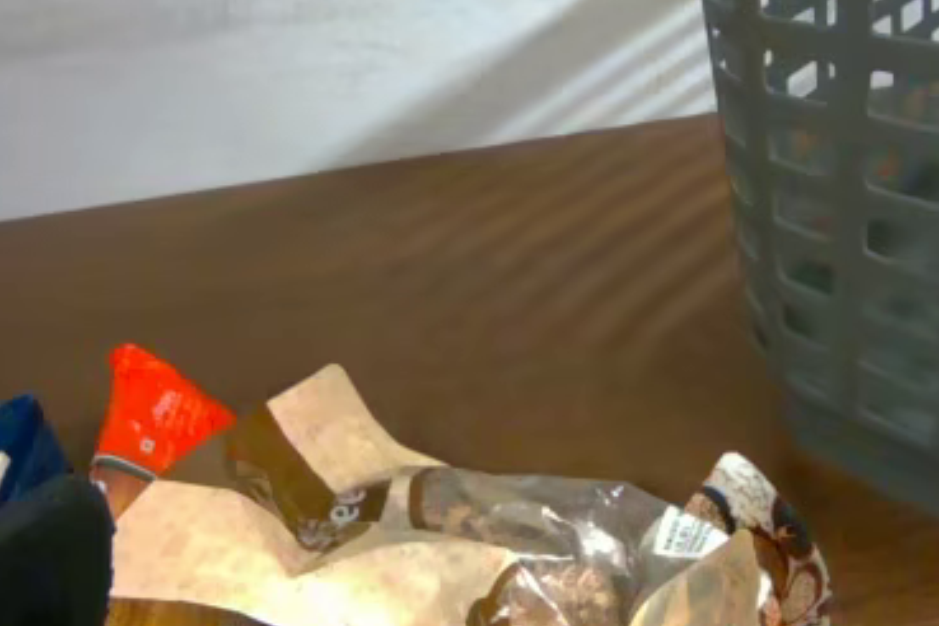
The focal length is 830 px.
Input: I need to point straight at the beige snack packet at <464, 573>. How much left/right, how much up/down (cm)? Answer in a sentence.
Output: Shift 2.7 cm to the left and 11.7 cm down.
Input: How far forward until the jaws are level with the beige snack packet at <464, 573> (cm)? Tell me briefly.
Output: 9.4 cm ahead.
